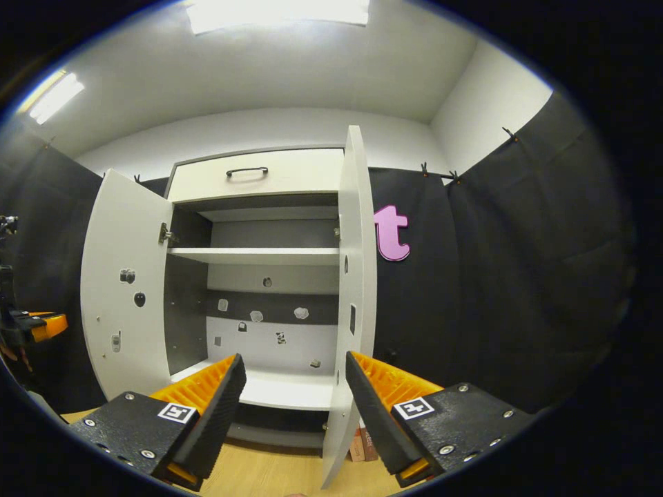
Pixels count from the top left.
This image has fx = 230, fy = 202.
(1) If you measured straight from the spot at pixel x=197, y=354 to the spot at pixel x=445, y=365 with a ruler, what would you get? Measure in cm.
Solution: around 104.0 cm
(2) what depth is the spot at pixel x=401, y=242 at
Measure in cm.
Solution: around 92.4 cm
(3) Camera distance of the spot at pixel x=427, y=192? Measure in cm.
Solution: around 102.9 cm
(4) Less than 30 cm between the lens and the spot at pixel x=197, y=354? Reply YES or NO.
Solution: NO
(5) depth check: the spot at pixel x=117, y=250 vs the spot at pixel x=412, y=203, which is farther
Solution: the spot at pixel x=412, y=203
